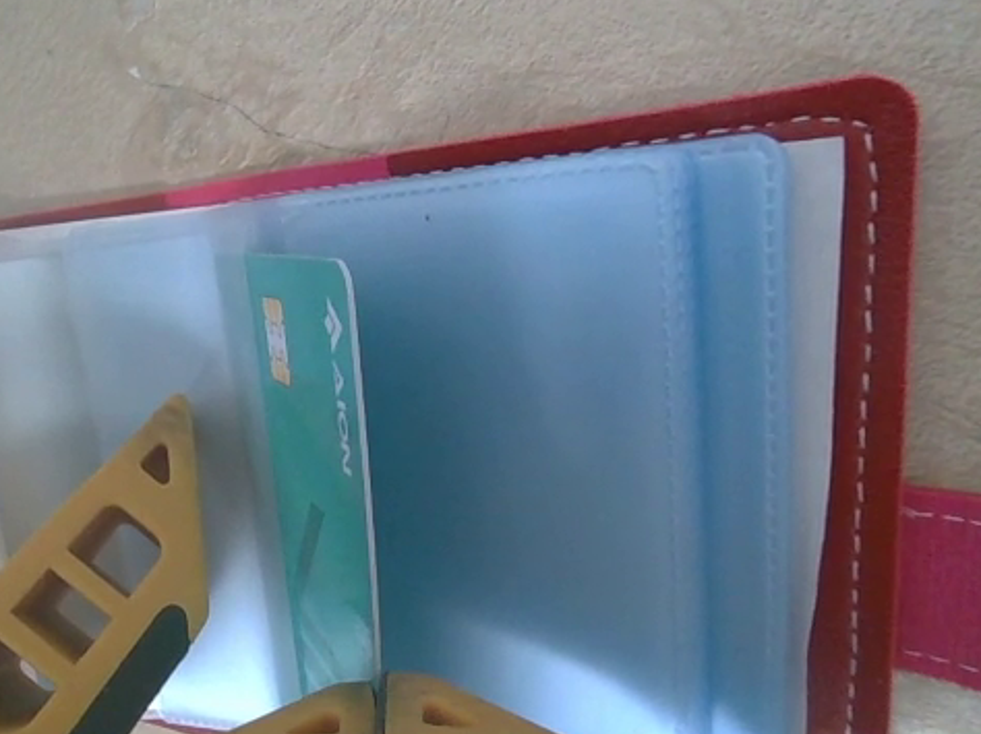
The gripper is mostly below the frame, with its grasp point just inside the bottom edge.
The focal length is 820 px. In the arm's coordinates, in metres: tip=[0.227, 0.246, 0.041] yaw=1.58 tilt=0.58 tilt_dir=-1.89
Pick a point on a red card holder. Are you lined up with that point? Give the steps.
Red card holder: at (874, 327)
Going straight down, the gripper lands at: (480, 623)
Offset right in the image: about 0.040 m
Offset up in the image: about 0.046 m
Image right, in the arm's axes = (cos(yaw), sin(yaw)) = (cos(1.58), sin(1.58)) = (-0.009, 1.000)
Image up, in the arm's axes = (-sin(yaw), cos(yaw)) = (-1.000, -0.009)
Move = offset right * image right + offset up * image up = 0.040 * (-0.009, 1.000) + 0.046 * (-1.000, -0.009) = (-0.046, 0.040) m
New position = tip + move = (0.227, 0.246) + (-0.046, 0.040) = (0.181, 0.286) m
Distance to move = sqrt((-0.046)^2 + 0.040^2) = 0.061 m
Lined up (within 0.02 m)? 0.061 >= 0.02, so no
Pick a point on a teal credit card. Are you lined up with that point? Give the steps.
Teal credit card: at (319, 476)
Going straight down, the gripper lands at: (480, 623)
Offset right in the image: about -0.014 m
Offset up in the image: about 0.025 m
Image right, in the arm's axes = (cos(yaw), sin(yaw)) = (cos(1.58), sin(1.58)) = (-0.009, 1.000)
Image up, in the arm's axes = (-sin(yaw), cos(yaw)) = (-1.000, -0.009)
Move = offset right * image right + offset up * image up = -0.014 * (-0.009, 1.000) + 0.025 * (-1.000, -0.009) = (-0.025, -0.014) m
New position = tip + move = (0.227, 0.246) + (-0.025, -0.014) = (0.202, 0.232) m
Distance to move = sqrt((-0.025)^2 + (-0.014)^2) = 0.029 m
Lined up (within 0.02 m)? 0.029 >= 0.02, so no
